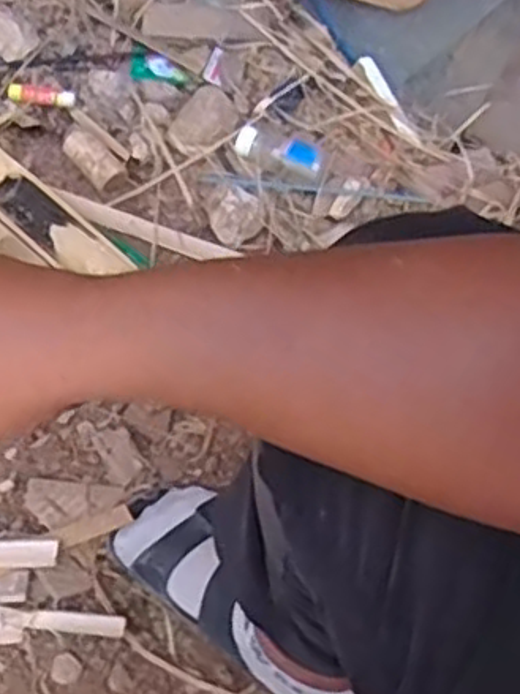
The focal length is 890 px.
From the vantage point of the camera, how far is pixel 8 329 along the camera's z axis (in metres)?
0.331

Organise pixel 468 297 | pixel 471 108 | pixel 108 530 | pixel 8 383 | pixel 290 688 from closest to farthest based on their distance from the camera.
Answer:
pixel 468 297 → pixel 8 383 → pixel 290 688 → pixel 108 530 → pixel 471 108

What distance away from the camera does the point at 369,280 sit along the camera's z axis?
0.307m

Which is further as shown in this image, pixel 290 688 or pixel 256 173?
pixel 256 173

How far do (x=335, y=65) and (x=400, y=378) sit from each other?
0.763 m

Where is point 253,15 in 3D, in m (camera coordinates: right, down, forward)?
(-0.007, -0.374, 0.995)

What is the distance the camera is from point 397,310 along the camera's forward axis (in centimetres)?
29.8

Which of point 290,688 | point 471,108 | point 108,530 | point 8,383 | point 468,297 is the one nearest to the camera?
point 468,297

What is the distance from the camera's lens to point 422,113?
949 millimetres

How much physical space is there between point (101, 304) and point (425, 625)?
0.639 feet

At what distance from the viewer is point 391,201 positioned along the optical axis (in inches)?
37.36

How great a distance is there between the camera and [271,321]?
0.999 feet

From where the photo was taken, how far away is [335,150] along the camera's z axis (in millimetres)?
944

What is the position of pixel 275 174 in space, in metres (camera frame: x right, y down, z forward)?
(0.016, -0.182, 0.937)

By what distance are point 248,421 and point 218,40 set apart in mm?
753

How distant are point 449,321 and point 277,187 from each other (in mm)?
668

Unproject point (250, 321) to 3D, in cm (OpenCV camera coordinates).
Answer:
(-0.3, -0.9, 30.4)

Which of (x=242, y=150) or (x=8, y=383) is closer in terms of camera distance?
(x=8, y=383)

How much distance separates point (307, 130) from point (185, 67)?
158 mm

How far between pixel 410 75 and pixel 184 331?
740 mm

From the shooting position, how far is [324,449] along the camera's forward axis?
0.322m

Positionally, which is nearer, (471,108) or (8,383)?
(8,383)

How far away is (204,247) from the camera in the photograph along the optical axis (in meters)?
0.919
